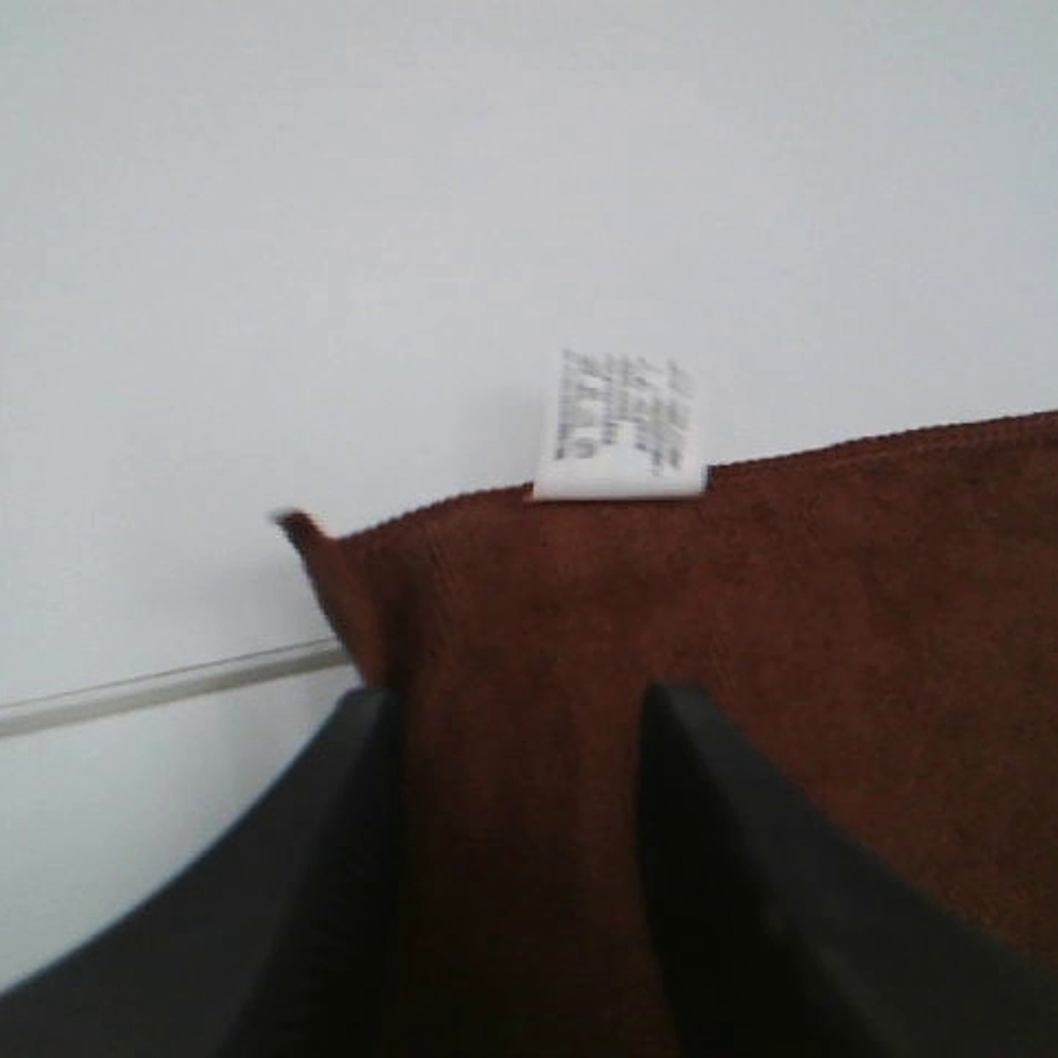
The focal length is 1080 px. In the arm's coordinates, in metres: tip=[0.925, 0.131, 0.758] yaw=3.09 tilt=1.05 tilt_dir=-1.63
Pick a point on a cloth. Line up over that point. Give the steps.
Cloth: pixel (922, 660)
Spot straight below the gripper: (508, 878)
Offset right in the picture ≈ 0.065 m
Offset up in the picture ≈ 0.035 m
Picture right, in the arm's axes = (cos(yaw), sin(yaw)) = (cos(3.09), sin(3.09)) = (-0.999, 0.052)
Picture up, in the arm's axes = (-sin(yaw), cos(yaw)) = (-0.052, -0.999)
Move = offset right × picture right + offset up × picture up = 0.065 × (-0.999, 0.052) + 0.035 × (-0.052, -0.999) = (-0.067, -0.032) m
New position = tip + move = (0.925, 0.131) + (-0.067, -0.032) = (0.858, 0.099) m
Distance to move = √((-0.067)² + (-0.032)²) = 0.074 m
Lined up already (within 0.02 m)? 0.074 ≥ 0.02, so no
